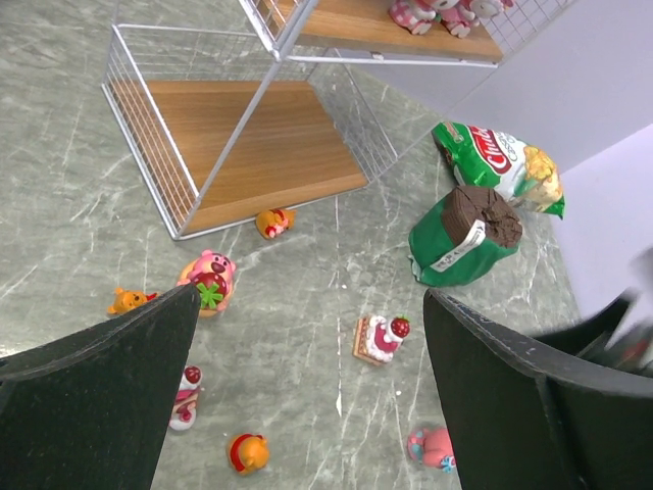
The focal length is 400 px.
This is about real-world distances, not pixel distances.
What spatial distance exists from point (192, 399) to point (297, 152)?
0.338m

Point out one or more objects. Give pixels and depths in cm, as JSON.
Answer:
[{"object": "table", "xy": [82, 235], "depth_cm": 35.8}]

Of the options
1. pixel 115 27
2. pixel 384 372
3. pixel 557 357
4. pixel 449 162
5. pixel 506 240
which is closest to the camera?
pixel 557 357

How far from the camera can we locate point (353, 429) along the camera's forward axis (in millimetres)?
424

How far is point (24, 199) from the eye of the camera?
13.57 inches

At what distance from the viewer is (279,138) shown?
0.527 metres

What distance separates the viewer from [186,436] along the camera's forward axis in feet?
1.105

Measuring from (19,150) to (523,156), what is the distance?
73.1cm

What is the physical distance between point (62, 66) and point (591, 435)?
52.4cm

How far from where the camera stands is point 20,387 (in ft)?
0.208

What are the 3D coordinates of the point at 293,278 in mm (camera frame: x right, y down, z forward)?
(-37, 35, 463)

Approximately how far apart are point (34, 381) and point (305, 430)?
14.40 inches

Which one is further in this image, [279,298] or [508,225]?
[508,225]

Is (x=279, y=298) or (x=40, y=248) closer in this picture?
(x=40, y=248)

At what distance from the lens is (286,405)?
395mm

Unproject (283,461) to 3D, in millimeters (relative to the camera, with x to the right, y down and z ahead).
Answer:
(-39, 200, 371)

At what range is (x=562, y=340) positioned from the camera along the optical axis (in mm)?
351

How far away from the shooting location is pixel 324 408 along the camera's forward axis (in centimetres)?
41.6
